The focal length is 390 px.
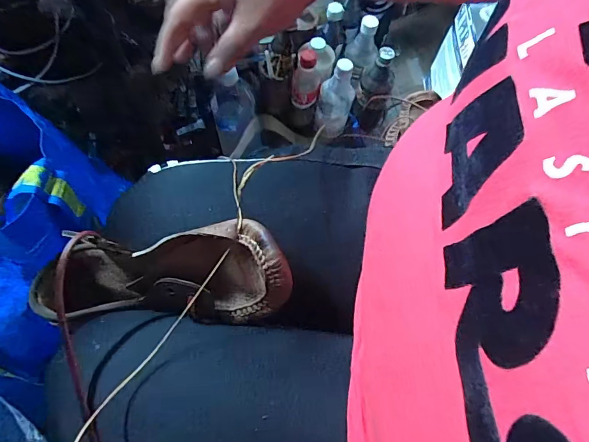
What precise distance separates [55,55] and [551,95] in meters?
0.575

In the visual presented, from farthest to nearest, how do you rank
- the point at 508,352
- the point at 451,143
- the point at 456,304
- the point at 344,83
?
the point at 344,83 → the point at 451,143 → the point at 456,304 → the point at 508,352

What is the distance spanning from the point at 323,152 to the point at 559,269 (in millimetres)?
243

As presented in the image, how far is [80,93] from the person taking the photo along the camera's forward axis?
1.781 feet

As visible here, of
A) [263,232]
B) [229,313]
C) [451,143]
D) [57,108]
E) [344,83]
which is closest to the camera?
[451,143]

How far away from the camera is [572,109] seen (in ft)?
0.411

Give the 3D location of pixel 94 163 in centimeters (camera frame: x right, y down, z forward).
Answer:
(-30.9, -8.9, 60.6)

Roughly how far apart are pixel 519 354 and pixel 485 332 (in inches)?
0.69

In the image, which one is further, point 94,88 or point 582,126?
point 94,88

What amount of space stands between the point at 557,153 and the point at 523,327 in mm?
55

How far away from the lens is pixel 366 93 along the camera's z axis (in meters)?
0.792

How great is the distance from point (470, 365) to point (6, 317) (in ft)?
1.332

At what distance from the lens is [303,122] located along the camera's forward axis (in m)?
0.848

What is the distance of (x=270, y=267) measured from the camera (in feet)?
0.872

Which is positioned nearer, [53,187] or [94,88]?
[53,187]

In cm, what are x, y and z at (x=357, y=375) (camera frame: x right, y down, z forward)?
(3.9, 9.7, 24.6)

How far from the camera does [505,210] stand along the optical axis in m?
0.139

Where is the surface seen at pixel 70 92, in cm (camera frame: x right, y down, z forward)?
(-30.5, -17.4, 53.4)

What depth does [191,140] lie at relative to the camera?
788 millimetres

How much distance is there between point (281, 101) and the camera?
0.821 meters

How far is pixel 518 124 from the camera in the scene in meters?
0.138

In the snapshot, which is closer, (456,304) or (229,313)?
(456,304)
